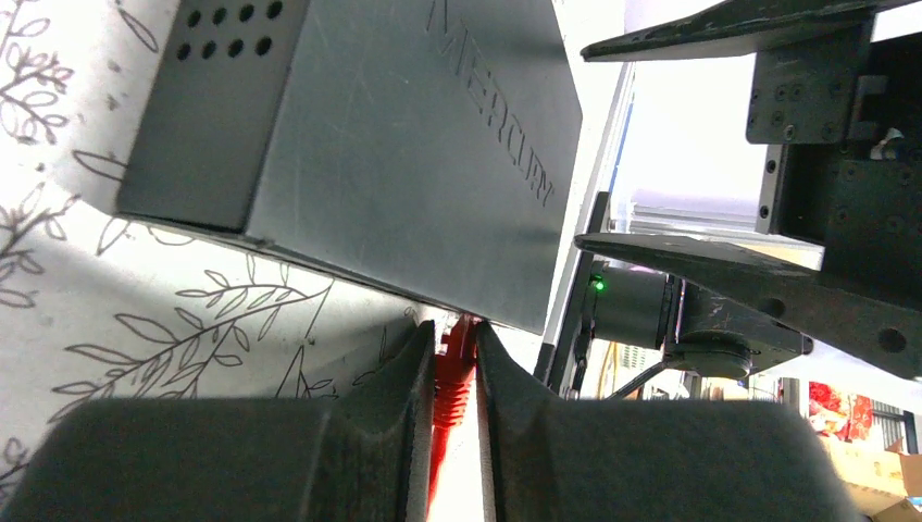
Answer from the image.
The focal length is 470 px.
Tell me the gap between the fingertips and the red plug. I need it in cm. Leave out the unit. 1.4
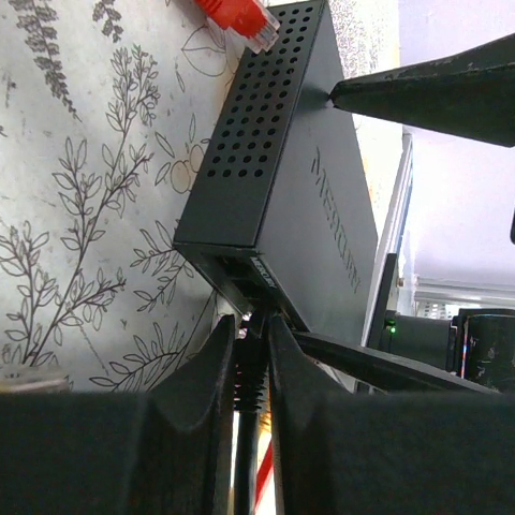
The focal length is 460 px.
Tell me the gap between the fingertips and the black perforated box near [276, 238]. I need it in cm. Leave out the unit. 3.3
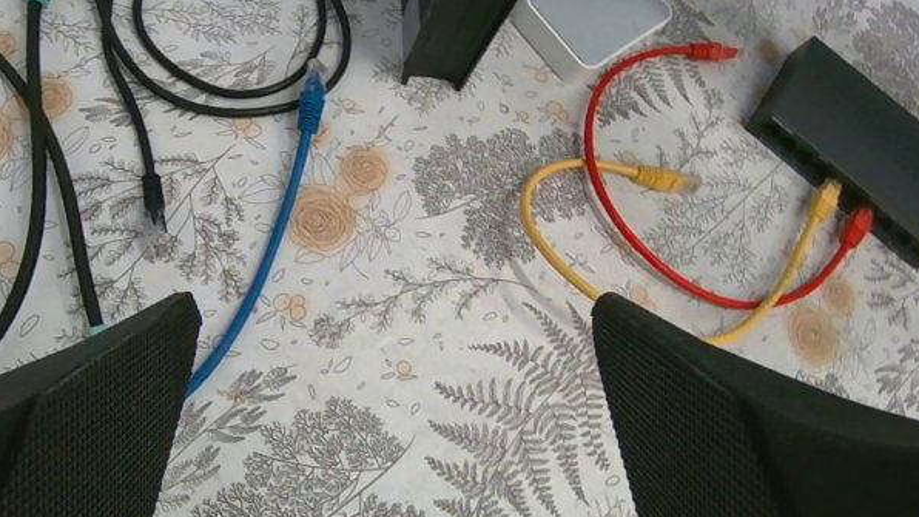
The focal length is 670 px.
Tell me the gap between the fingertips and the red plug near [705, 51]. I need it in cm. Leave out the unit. 42.7
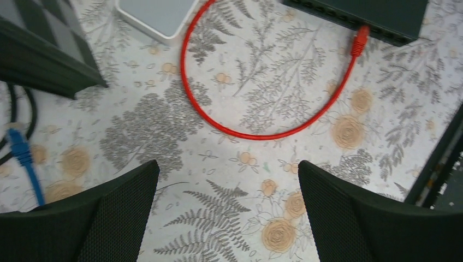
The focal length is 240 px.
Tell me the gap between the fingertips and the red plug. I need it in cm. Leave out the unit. 22.8
